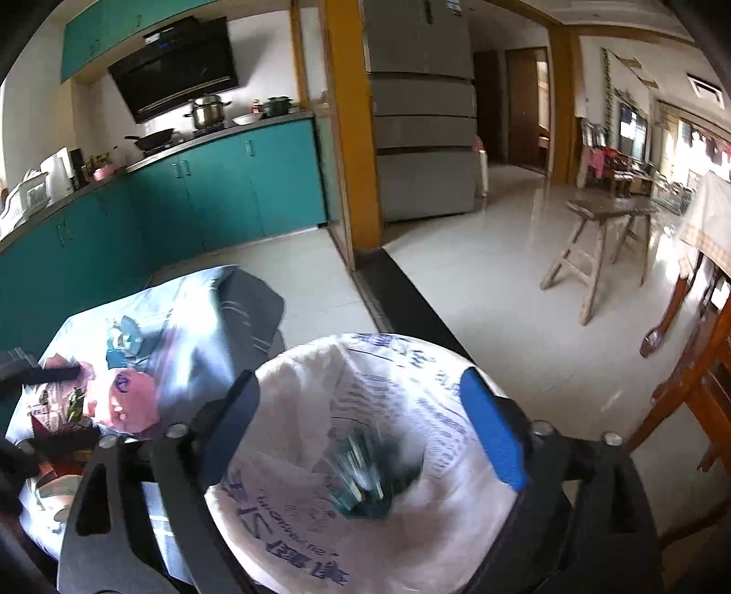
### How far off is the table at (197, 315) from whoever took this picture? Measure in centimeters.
Roughly 32.6cm.

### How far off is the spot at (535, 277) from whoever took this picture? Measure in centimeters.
Roughly 119.1cm.

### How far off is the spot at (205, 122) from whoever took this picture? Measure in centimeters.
Roughly 137.0cm.

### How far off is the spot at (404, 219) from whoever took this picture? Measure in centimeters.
Roughly 179.7cm.

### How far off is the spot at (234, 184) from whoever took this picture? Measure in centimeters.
Roughly 149.7cm.

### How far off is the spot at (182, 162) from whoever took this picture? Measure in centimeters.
Roughly 130.4cm.

